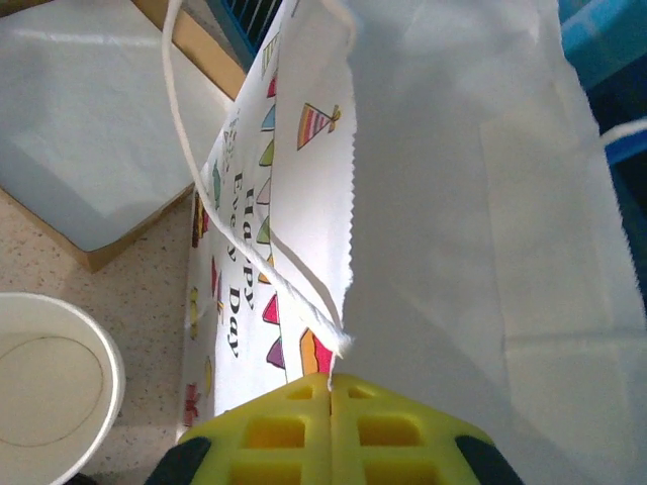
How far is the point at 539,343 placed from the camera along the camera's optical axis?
21.3cm

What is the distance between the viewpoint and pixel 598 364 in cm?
20.5

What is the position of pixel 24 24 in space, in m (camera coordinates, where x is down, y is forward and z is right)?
(-0.187, 0.331, -0.253)

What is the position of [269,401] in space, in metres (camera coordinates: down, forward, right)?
(0.030, 0.076, -0.011)

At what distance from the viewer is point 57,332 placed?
23.2 cm

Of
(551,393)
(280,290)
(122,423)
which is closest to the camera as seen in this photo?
(280,290)

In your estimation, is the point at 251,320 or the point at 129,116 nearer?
the point at 251,320

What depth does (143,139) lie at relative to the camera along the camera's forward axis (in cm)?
34.5

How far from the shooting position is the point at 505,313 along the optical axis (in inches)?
8.63

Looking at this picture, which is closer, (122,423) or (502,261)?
(502,261)

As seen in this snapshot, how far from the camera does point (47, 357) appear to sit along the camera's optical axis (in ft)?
0.783

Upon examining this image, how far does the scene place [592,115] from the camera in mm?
237

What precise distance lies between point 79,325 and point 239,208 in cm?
10.5

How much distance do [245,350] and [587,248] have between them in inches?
7.42

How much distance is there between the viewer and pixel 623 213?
0.805ft

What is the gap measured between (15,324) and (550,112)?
317mm

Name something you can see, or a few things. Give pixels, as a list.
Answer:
- bag [445, 202]
